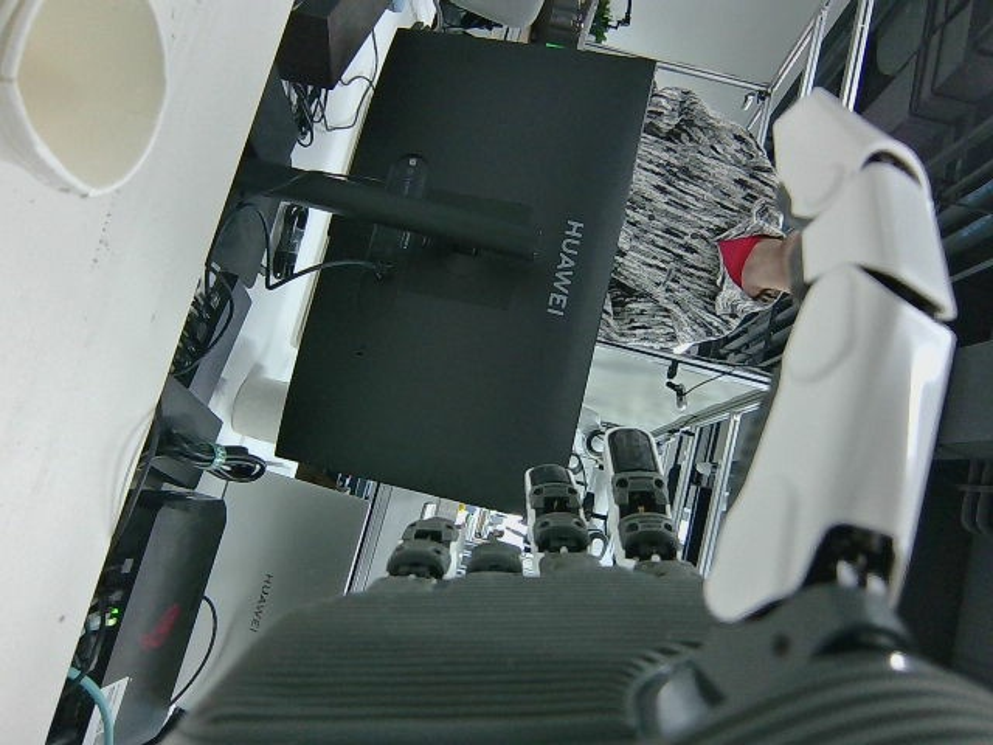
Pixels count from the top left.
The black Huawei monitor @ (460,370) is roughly 0.318m across.
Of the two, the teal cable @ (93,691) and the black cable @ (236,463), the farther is the black cable.
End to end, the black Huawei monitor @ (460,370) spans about 0.525m.
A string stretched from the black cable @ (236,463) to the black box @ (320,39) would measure 0.440m.
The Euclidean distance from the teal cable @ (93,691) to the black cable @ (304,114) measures 0.646m.
